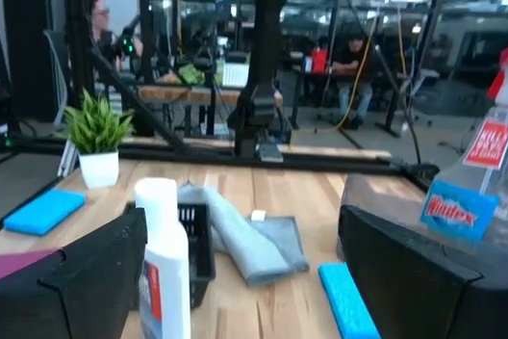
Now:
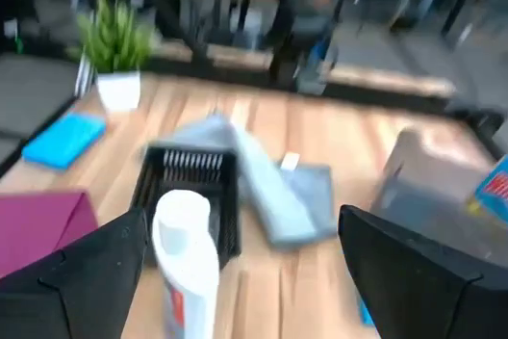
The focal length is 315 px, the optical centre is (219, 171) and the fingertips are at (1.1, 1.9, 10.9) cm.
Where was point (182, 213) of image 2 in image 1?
[158, 192]
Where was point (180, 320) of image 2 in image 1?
[157, 309]
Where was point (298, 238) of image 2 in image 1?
[273, 271]
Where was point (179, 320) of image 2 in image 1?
[156, 310]
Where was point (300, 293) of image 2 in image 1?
[279, 321]
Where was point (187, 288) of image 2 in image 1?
[162, 255]
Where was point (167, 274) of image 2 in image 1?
[145, 251]
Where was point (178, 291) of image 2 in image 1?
[153, 265]
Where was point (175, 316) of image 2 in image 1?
[152, 308]
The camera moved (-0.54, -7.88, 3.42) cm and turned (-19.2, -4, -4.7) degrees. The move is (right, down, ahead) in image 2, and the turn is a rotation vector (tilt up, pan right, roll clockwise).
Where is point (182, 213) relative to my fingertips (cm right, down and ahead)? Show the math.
Same point in image 1: (158, 192)
Lens distortion: small
With the camera's turn undone = (158, 192) rotated by (19.2, 4, 4.7) degrees = (182, 80)
Disparity in y = 80 - 213 = -133 px
Pixels from centre = 80 - 171 = -91 px
Depth = (focal length · move down - pixels from centre · move ahead) / disparity = (315 · (-7.88) - (-91) · 3.42) / (-133) = (-2482.2 - (-311.22)) / (-133) = -2170.98 / (-133) = 16.3 cm
Right of the camera = (x - centre x) · depth / focal length = (182 - 219) · 16.3 / 315 = -1.9 cm
Down from the camera = (y - centre y) · depth / focal length = (213 - 171) · 16.3 / 315 = 2.2 cm
Offset = (right, down, depth) - fingertips = (-1.9, 2.2, 16.3) - (1.1, 1.9, 10.9) = (-3.0, 0.3, 5.4) cm
Between the fingers? no
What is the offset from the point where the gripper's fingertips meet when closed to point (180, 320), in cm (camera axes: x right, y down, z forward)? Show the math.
Same point in image 1: (157, 309)
Lens distortion: small
With the camera's turn undone = (157, 309) rotated by (19.2, 4, 4.7) degrees = (178, 191)
Disparity in y = 191 - 320 = -129 px
Pixels from centre = 191 - 171 = 20 px
Depth = (focal length · move down - pixels from centre · move ahead) / disparity = (315 · (-7.88) - 20 · 3.42) / (-129) = (-2482.2 - 68.4) / (-129) = -2550.6 / (-129) = 19.8 cm
Right of the camera = (x - centre x) · depth / focal length = (180 - 219) · 19.8 / 315 = -2.5 cm
Down from the camera = (y - centre y) · depth / focal length = (320 - 171) · 19.8 / 315 = 9.4 cm
Offset = (right, down, depth) - fingertips = (-2.5, 9.4, 19.8) - (1.1, 1.9, 10.9) = (-3.6, 7.5, 8.9) cm
Between the fingers? no
